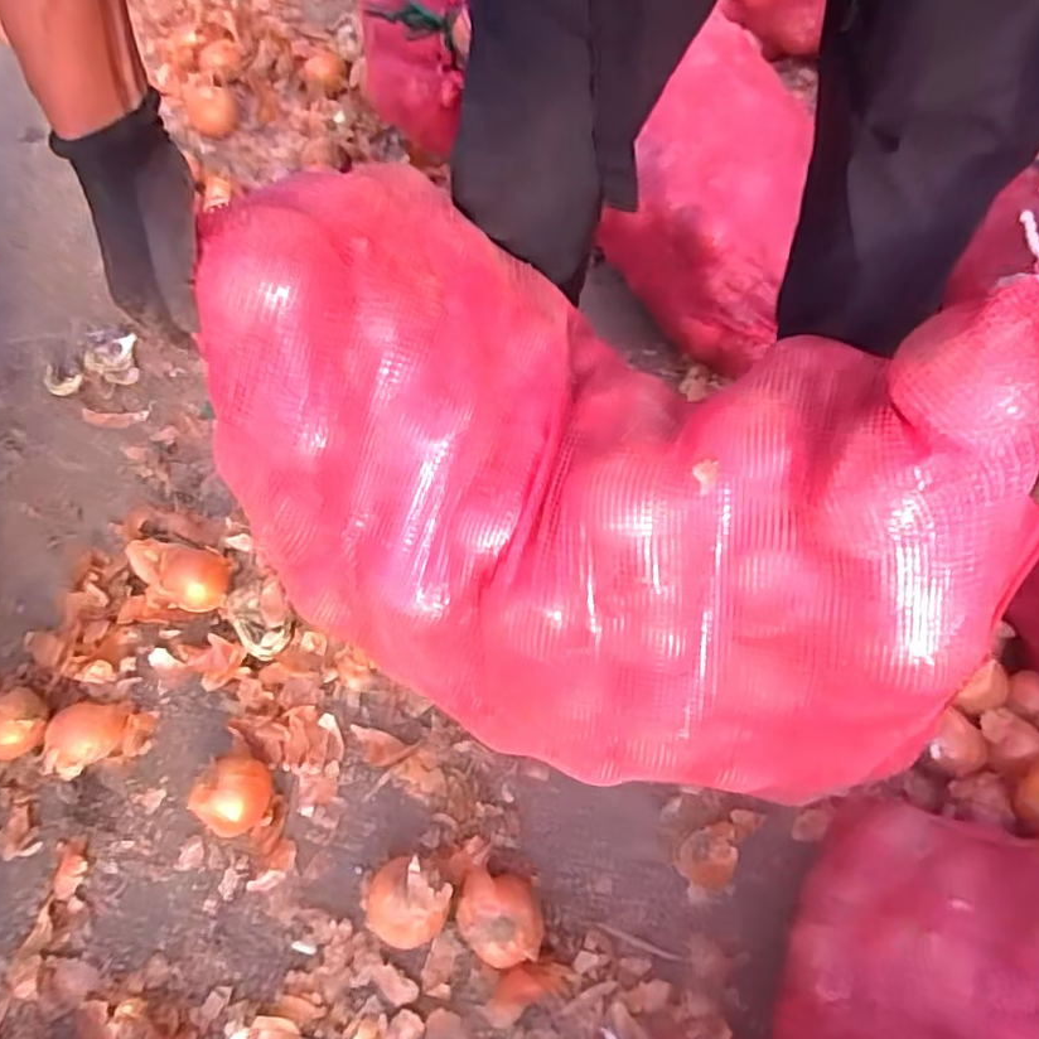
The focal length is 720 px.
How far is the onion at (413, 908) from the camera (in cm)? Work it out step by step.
Opposite edges: (407, 855), (407, 950)
True span ~ 10.1 cm
Span in pixels = 950 - 855 = 95 px
Distance = focal length * true span / span in pixels = 720 * 10.1 / 95 = 76.5 cm
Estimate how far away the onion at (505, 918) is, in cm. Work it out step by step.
Opposite edges: (499, 873), (499, 970)
True span ~ 10.1 cm
Span in pixels = 970 - 873 = 97 px
Distance = focal length * true span / span in pixels = 720 * 10.1 / 97 = 75.0 cm
